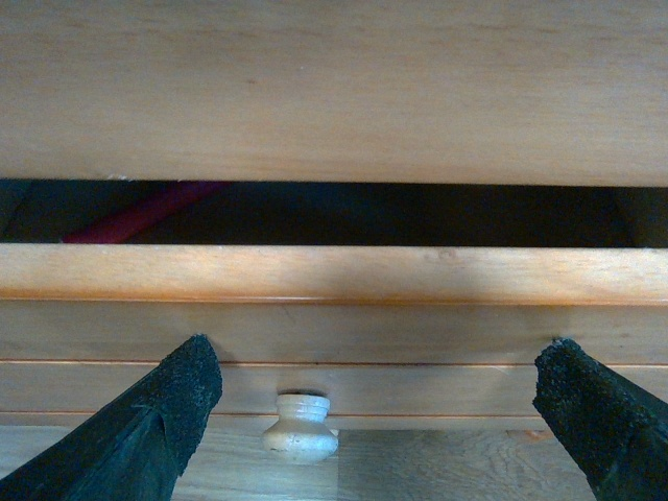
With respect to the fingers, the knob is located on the left.
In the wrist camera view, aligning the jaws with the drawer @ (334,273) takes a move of 0 in to the left and 1 in up.
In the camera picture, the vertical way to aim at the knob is down.
